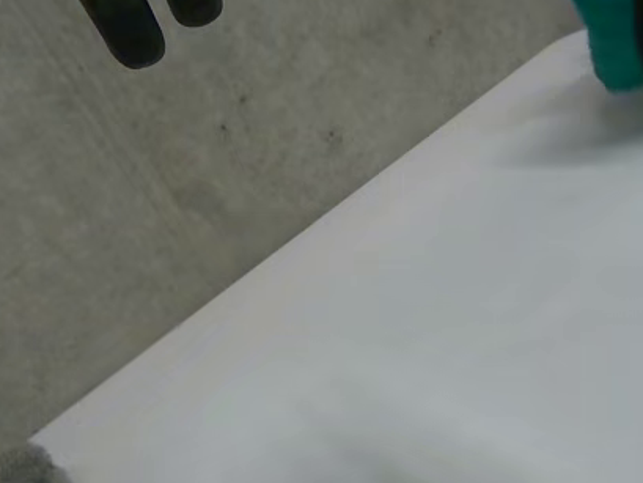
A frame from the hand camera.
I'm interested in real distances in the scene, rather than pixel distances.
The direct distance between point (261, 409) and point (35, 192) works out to 13 in.
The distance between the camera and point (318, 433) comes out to 15 in.
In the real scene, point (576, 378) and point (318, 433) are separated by 6 in, point to point.
